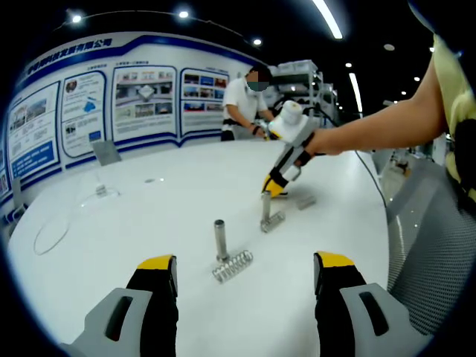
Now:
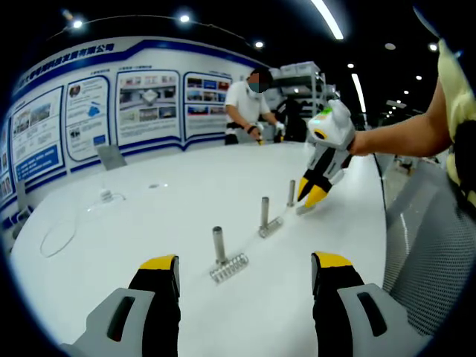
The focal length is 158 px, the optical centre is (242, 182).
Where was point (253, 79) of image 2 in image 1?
[253, 78]
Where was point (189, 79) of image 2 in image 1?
[186, 76]
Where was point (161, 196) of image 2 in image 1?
[157, 191]
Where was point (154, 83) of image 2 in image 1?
[151, 79]
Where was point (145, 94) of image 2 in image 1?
[141, 89]
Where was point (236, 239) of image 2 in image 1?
[237, 234]
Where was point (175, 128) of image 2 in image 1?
[171, 124]
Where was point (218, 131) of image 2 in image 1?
[214, 127]
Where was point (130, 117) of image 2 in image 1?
[126, 113]
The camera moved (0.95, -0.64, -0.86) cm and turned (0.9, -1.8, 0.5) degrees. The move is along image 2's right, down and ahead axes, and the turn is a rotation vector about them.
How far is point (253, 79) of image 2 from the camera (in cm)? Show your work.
Match in image 1: (253, 78)
Lens distortion: too large to triangulate
Depth by eye ≈ 116.5 cm
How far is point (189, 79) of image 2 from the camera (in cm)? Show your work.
Match in image 1: (186, 76)
Lens distortion: too large to triangulate
Depth by eye ≈ 190.5 cm
